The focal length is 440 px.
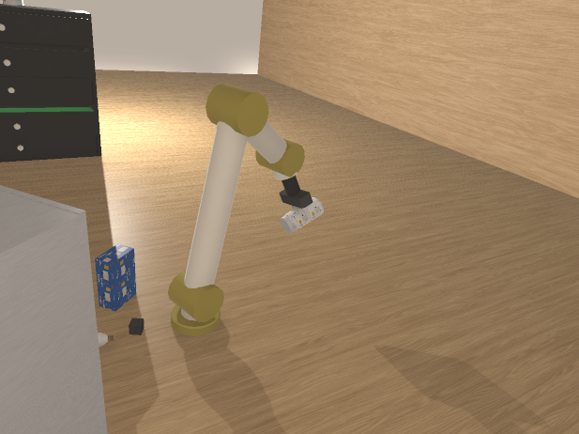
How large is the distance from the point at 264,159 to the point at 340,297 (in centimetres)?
53.3

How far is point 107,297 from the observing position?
1.296 meters

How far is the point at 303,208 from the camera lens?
148.0cm

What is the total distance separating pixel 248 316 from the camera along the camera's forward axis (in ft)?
4.464

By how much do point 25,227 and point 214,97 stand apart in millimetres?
678

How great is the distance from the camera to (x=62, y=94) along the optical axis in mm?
2251

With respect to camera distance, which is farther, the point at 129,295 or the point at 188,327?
the point at 129,295

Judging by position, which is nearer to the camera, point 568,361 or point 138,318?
point 138,318

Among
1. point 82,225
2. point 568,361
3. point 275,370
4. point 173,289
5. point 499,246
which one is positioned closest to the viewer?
point 82,225

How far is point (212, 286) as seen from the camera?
122.7cm

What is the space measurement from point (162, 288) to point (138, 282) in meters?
0.090

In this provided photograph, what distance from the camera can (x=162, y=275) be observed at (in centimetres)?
150.4

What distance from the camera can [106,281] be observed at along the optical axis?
127.2 centimetres

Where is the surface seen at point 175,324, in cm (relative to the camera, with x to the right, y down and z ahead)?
(-32.6, 30.6, 125.1)

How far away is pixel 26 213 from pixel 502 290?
1611 mm

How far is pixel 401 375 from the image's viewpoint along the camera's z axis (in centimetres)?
120.6

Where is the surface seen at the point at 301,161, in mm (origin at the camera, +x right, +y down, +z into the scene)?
(40, -183, 1441)
